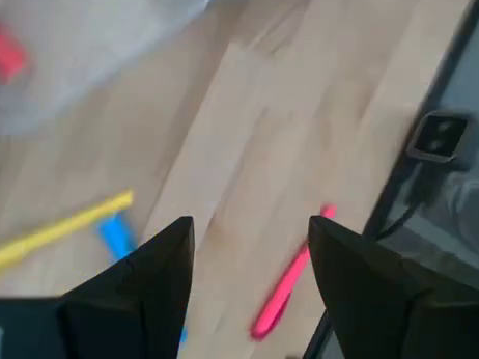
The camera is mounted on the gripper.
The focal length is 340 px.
Is the pink marker near (270, 315) located at a straight-line distance greater than 320 mm from the gripper's fingertips? True or false?
False
I need the image direction: is the pink marker near (270, 315) up or down from the yellow marker near (3, 256) in this shot?
down
From the camera's viewpoint, is the gripper to the left of the yellow marker near (3, 256)? True or false?
False
gripper goes 200 mm forward, fingertips short of the yellow marker near (3, 256)? True or false?
False
